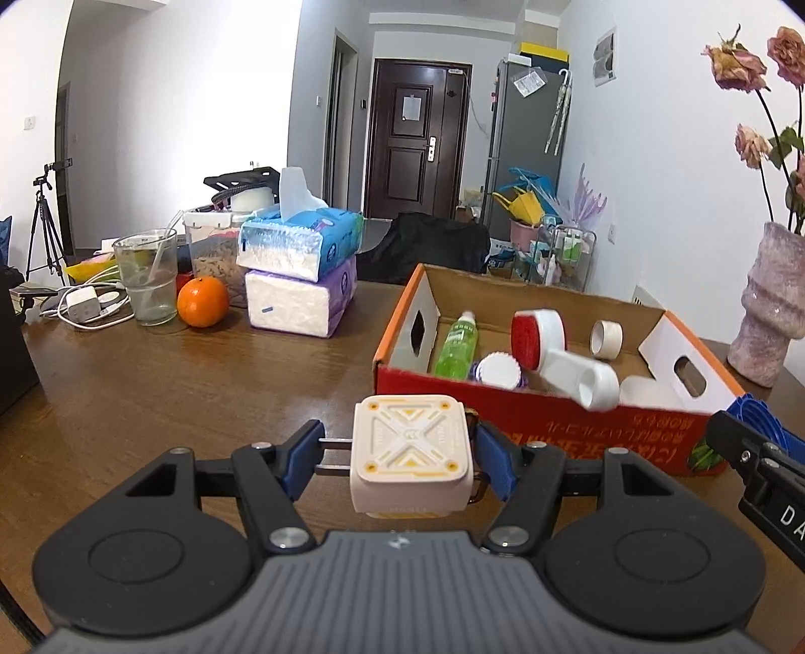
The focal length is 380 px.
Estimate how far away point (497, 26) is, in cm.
314.6
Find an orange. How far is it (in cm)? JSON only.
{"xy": [203, 302], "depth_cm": 38.7}
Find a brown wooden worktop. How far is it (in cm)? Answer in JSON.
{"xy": [176, 393], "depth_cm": 29.9}
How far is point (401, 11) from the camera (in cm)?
320.3
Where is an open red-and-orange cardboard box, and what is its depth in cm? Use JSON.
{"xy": [548, 410], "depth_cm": 23.1}
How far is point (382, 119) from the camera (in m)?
4.146
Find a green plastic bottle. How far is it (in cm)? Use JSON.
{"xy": [456, 345], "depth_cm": 35.5}
